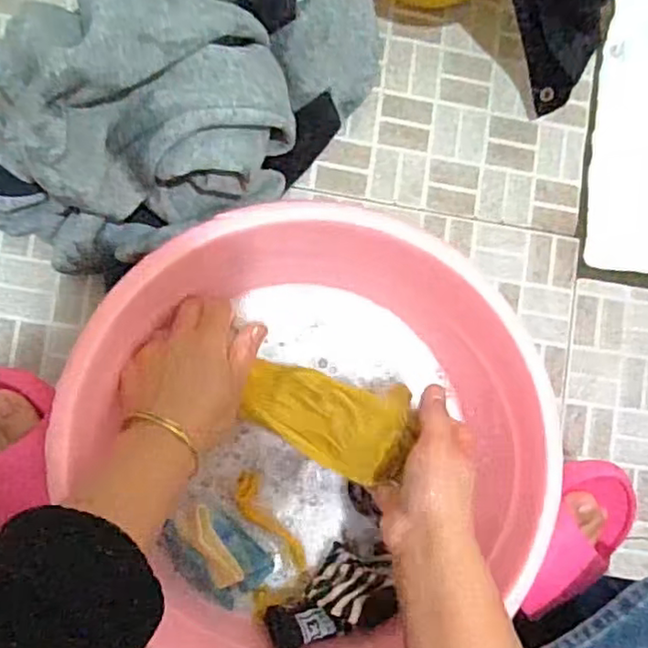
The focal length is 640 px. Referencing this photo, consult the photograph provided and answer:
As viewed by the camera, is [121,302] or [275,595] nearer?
[121,302]

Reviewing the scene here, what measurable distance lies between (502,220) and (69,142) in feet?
1.21

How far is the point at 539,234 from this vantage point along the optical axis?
603 mm

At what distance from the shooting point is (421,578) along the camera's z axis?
1.202ft

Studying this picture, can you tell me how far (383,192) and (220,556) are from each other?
342mm

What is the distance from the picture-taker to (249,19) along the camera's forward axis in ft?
1.55

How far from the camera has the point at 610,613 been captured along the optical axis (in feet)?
1.39

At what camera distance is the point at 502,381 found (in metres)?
0.47

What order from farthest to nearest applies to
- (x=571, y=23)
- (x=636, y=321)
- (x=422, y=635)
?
(x=636, y=321) → (x=571, y=23) → (x=422, y=635)

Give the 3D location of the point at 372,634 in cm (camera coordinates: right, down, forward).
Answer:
(3.7, 23.7, 46.0)

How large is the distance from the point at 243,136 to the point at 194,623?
1.135ft

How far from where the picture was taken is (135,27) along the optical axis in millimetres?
401

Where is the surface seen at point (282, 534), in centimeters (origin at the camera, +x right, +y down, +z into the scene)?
(-3.4, 17.2, 50.4)

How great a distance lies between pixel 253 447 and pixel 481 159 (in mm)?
325

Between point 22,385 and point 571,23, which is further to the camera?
point 571,23

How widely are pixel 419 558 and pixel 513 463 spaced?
0.13m

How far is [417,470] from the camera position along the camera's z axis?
0.41m

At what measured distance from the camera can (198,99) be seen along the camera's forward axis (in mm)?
430

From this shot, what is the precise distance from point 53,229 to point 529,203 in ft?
1.34

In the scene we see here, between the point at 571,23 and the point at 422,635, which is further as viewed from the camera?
the point at 571,23

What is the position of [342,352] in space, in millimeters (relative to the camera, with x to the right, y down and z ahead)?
(15, 27, 538)

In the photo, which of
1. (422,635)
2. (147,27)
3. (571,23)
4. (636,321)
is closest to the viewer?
(422,635)

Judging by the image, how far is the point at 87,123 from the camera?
0.43 metres
